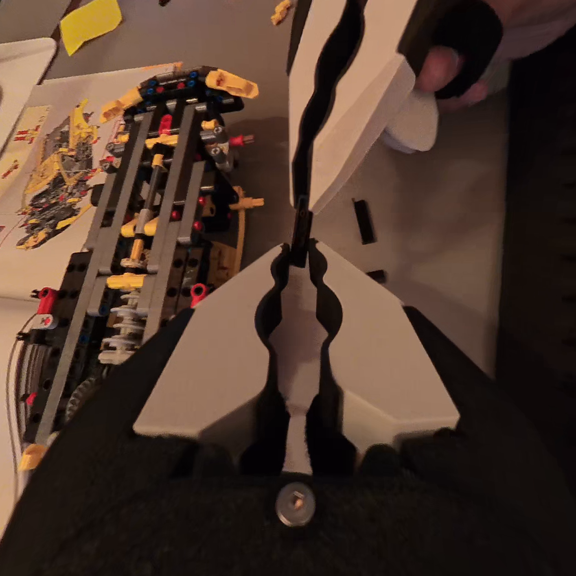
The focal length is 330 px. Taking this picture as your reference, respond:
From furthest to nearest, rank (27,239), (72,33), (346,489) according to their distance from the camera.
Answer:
(72,33) > (27,239) > (346,489)

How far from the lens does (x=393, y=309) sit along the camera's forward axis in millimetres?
93

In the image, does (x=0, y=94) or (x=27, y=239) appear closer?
(x=27, y=239)

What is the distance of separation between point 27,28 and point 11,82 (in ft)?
0.342

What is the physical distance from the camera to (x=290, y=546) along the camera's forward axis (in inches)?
1.84

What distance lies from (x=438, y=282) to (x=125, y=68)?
1.259 feet

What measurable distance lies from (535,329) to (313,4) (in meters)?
0.190

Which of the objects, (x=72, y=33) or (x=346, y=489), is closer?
(x=346, y=489)

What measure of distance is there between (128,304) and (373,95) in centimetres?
16.0

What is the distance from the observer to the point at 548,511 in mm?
52

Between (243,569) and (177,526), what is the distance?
0.037ft

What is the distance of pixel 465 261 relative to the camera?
0.192 metres

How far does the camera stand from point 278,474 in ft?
0.626

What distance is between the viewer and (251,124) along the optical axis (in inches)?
10.86

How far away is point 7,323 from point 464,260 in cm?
29.8

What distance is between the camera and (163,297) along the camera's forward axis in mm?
171

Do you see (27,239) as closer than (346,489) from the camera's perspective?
No

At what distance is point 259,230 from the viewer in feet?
0.796

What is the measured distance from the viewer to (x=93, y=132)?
33.1 cm

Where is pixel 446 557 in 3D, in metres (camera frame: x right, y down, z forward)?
(0.022, 0.036, 0.045)

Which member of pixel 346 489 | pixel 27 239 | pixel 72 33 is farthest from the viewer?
pixel 72 33

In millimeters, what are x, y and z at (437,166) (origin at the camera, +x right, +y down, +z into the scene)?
(103, -84, 215)

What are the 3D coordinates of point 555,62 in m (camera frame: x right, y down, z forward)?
(0.169, -0.143, 0.192)
